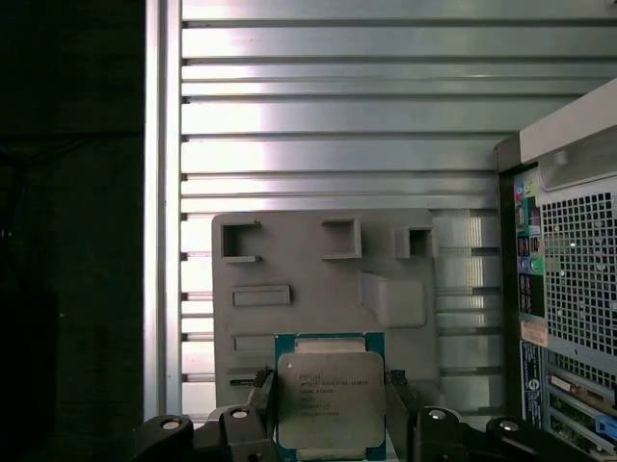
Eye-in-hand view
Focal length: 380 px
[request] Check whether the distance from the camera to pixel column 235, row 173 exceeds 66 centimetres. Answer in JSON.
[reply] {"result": false}
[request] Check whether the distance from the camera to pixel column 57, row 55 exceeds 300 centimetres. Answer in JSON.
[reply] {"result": false}
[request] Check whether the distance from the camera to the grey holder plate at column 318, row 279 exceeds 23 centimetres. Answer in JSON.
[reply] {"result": true}
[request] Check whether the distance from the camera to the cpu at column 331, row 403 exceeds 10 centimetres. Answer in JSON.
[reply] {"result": true}
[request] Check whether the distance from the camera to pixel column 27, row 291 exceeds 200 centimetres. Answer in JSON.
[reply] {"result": false}
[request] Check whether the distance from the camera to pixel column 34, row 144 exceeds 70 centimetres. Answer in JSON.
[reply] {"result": true}
